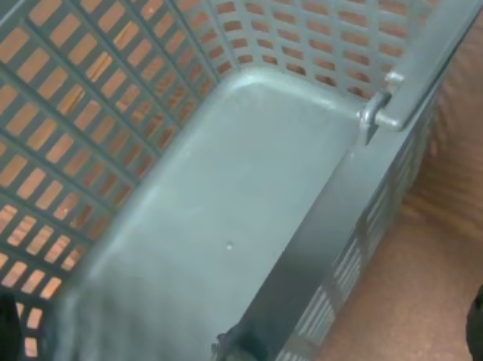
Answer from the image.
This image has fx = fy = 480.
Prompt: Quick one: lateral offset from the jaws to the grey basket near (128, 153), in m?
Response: 0.110 metres to the left

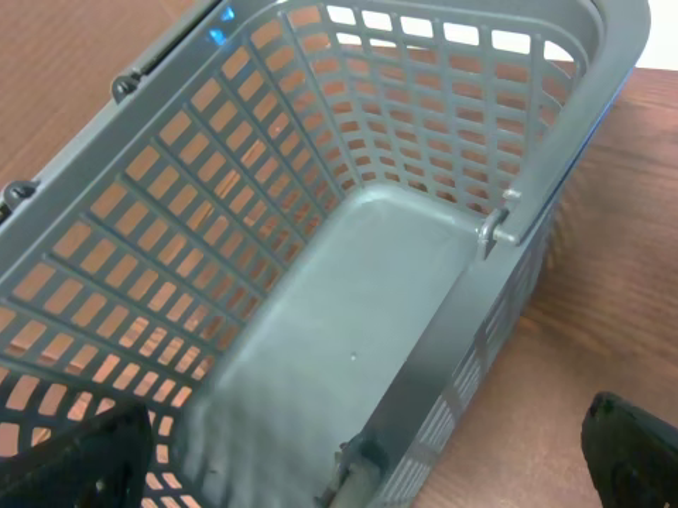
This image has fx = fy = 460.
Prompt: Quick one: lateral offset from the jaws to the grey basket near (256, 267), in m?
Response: 0.110 metres to the left

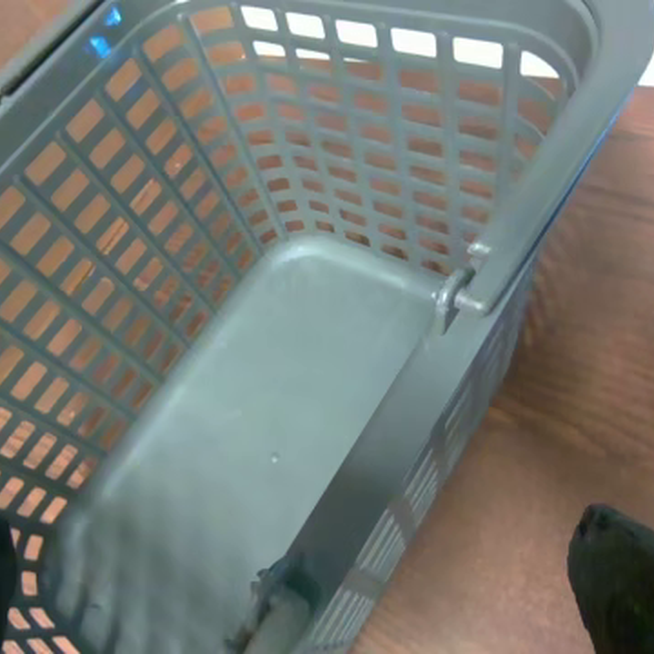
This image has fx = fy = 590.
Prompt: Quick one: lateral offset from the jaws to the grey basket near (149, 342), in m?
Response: 0.110 metres to the left

